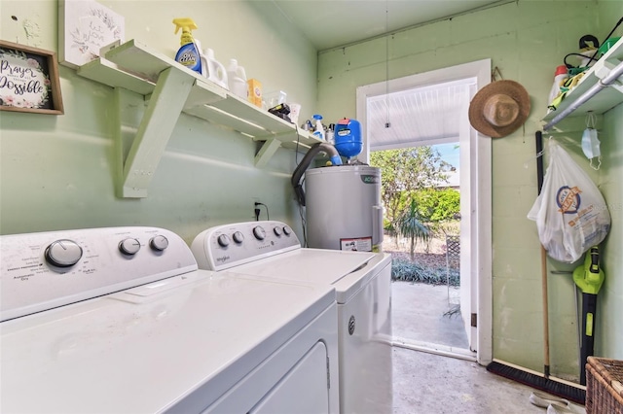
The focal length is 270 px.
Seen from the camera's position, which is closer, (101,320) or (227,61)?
(101,320)

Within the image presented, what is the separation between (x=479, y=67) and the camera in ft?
6.64

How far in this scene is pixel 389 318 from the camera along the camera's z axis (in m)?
1.30

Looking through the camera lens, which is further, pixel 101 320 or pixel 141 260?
pixel 141 260

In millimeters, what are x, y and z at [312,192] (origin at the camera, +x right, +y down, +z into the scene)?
(10, -93, 1804)

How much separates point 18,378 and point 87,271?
380mm

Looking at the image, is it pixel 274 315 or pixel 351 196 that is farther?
pixel 351 196

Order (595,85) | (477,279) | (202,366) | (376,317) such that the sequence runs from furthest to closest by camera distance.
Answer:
(477,279) → (595,85) → (376,317) → (202,366)

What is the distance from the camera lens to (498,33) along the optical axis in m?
1.98

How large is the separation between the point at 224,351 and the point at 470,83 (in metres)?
2.53

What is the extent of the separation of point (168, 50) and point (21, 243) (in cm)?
92

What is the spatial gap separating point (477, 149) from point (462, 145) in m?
0.53

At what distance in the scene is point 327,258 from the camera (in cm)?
126

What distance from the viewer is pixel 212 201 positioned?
1.36m

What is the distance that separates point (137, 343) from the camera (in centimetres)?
46

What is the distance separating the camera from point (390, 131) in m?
4.14

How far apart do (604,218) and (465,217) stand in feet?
2.89

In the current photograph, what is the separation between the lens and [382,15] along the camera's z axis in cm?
210

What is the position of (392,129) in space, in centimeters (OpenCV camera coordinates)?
(120, -114, 405)

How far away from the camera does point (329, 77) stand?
2539mm

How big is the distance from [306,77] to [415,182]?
4191 millimetres

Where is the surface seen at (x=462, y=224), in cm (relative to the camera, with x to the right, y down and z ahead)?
(145, 16, 262)

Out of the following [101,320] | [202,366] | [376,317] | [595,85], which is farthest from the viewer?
[595,85]
